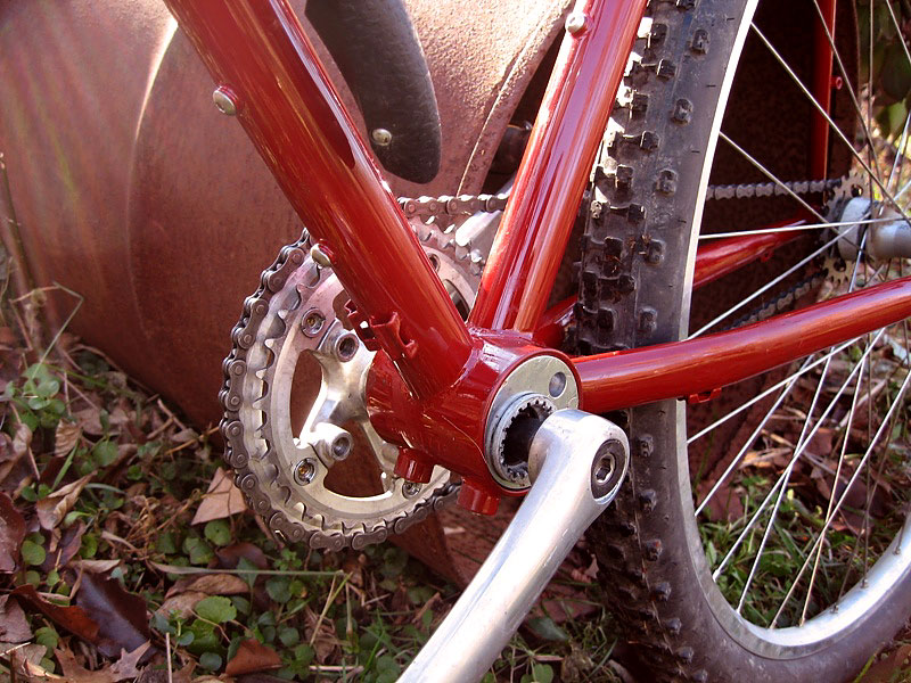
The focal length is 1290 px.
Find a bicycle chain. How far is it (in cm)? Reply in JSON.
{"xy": [278, 280], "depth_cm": 57.1}
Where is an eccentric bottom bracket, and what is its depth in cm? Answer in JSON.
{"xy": [525, 416], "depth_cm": 55.1}
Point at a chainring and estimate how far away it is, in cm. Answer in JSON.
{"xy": [334, 406], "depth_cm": 60.0}
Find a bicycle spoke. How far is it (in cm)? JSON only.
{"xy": [832, 498], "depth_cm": 80.2}
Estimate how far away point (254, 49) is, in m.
0.478
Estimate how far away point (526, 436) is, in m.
0.541
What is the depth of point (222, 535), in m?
0.777
